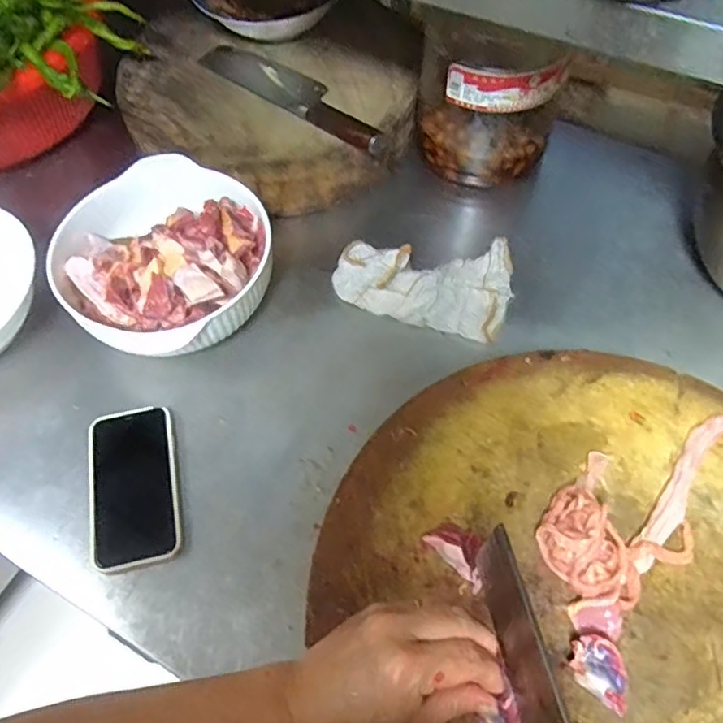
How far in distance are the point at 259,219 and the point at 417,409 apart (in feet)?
0.962

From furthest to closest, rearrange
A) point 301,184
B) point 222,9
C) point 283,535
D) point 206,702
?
point 222,9, point 301,184, point 283,535, point 206,702

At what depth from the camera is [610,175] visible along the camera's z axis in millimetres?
800

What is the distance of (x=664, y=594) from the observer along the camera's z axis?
0.410 m

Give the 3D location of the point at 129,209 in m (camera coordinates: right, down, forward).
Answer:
(-0.271, -0.178, 0.701)

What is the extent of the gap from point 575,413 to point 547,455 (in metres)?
0.045

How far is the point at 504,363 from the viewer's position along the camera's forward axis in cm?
50.4

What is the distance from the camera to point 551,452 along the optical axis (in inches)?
18.29

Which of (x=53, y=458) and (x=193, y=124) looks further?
(x=193, y=124)

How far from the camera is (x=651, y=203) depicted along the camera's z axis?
2.499ft

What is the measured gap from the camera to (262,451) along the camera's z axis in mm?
598

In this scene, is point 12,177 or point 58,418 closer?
point 58,418

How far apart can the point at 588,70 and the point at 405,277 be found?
0.430m

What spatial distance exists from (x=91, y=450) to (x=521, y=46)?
1.996 ft

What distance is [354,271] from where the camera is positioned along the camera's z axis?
0.670 metres

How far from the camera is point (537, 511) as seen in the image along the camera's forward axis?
440mm

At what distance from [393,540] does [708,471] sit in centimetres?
24.7

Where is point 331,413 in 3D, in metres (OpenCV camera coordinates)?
(-0.030, 0.053, 0.609)

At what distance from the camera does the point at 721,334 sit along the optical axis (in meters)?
0.683

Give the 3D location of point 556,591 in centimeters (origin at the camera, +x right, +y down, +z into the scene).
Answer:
(13.4, 15.8, 41.0)

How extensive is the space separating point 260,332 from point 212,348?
0.183 ft

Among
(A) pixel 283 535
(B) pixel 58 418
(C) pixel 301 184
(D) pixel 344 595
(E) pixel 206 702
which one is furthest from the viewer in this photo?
(C) pixel 301 184

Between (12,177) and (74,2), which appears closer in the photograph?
(74,2)
